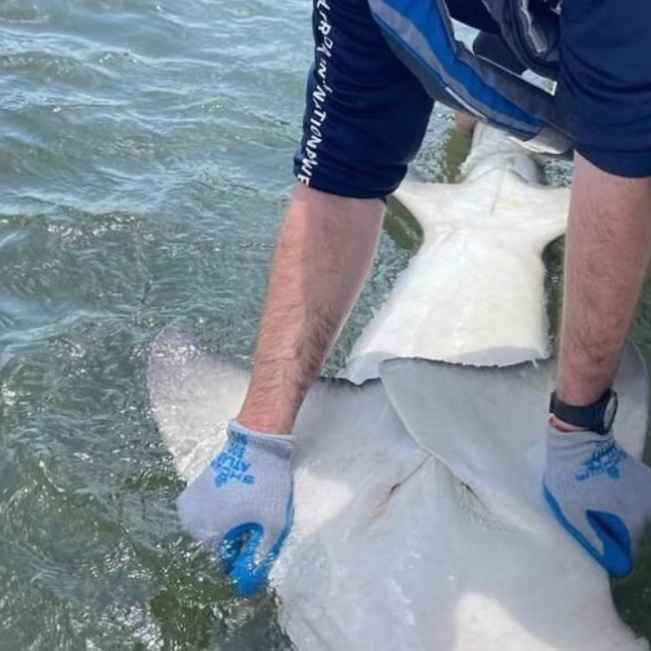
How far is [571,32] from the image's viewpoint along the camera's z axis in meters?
2.54

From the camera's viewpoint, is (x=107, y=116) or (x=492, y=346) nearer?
(x=492, y=346)

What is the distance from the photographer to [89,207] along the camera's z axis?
4.90m

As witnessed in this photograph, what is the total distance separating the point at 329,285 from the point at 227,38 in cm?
360

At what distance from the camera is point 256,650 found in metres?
3.01

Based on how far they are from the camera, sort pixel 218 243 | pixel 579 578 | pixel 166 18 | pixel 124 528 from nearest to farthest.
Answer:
pixel 579 578 < pixel 124 528 < pixel 218 243 < pixel 166 18

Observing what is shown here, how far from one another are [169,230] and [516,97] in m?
2.11

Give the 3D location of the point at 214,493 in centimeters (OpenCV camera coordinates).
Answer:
(-28, 42, 315)

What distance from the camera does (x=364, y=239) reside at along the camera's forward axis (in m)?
3.54

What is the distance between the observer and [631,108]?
8.08 ft

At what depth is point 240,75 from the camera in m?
6.38

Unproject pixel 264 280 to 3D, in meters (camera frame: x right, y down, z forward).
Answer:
(-0.22, -0.16, 4.60)

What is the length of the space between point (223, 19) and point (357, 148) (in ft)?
12.5

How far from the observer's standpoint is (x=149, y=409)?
12.6 ft

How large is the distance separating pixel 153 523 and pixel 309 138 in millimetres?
1136

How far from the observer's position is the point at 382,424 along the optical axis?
3.24 metres

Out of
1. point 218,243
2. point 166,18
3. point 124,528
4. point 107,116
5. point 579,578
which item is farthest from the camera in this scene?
point 166,18

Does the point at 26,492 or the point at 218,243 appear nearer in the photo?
the point at 26,492

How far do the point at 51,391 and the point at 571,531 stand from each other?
178cm

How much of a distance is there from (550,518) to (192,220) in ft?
7.98

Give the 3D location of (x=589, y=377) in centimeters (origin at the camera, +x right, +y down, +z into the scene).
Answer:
(62, 12, 291)

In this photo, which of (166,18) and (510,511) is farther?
(166,18)

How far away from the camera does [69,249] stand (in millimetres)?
4626
